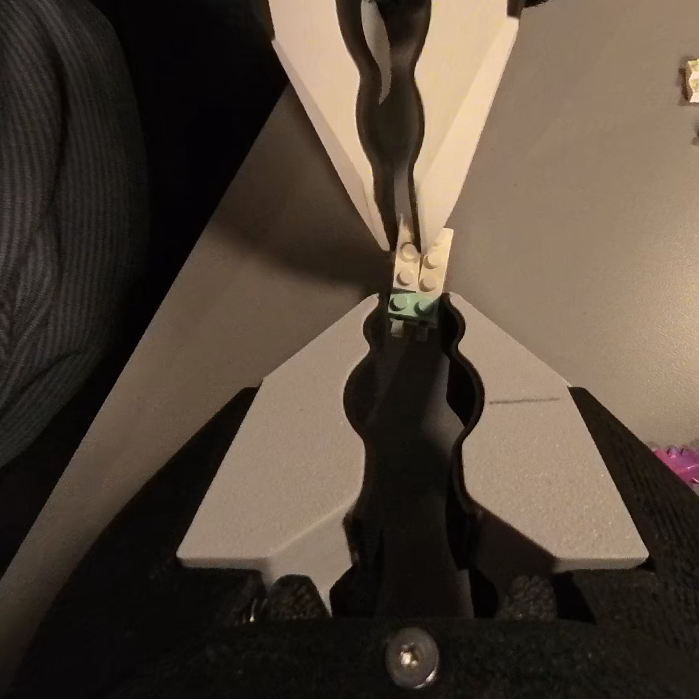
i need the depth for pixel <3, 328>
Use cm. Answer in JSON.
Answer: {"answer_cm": 22.4}
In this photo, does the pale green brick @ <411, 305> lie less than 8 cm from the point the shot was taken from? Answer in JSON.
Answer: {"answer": false}
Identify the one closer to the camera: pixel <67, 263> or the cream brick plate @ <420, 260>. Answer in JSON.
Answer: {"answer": "cream brick plate @ <420, 260>"}
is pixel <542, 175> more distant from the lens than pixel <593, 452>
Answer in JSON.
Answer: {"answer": true}
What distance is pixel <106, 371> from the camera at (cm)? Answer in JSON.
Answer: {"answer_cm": 28.1}
